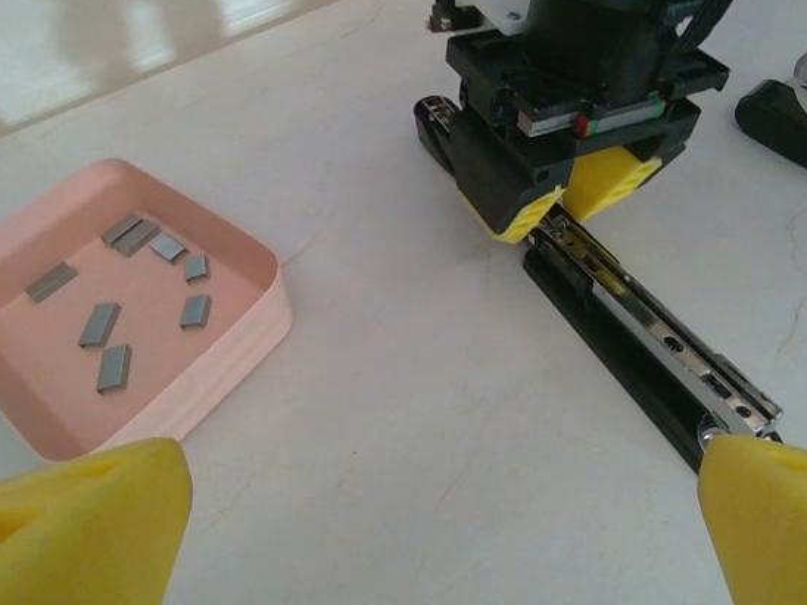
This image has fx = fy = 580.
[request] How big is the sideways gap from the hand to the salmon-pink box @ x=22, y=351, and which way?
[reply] 233 millimeters left, roughly.
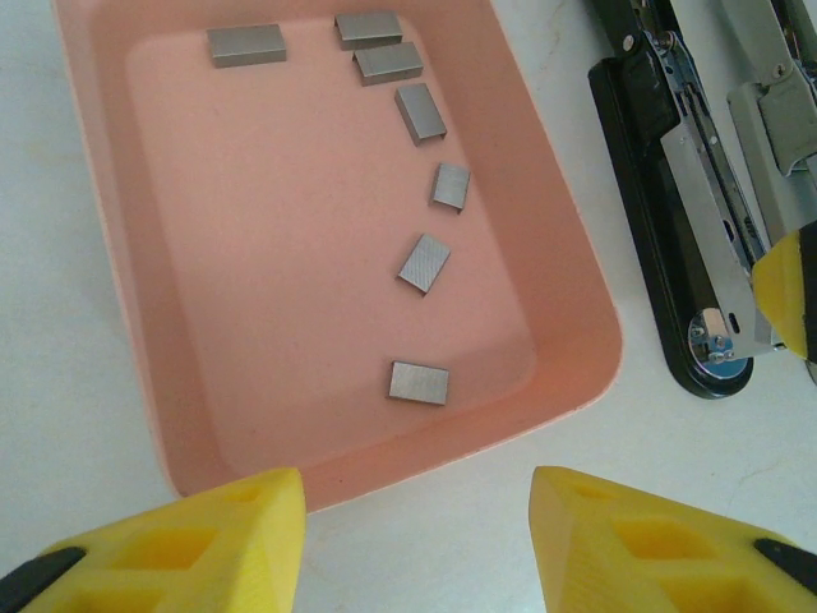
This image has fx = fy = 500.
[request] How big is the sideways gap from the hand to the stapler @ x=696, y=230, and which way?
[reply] 108 millimeters right, roughly.
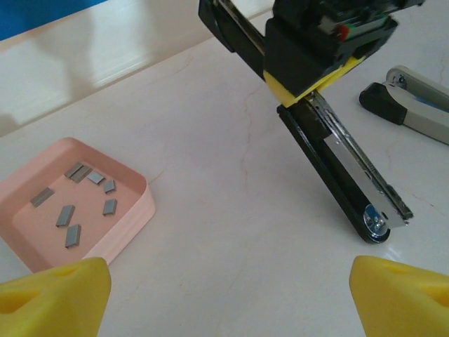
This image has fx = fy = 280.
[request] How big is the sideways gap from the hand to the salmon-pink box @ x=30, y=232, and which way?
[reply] 233 millimeters left, roughly.
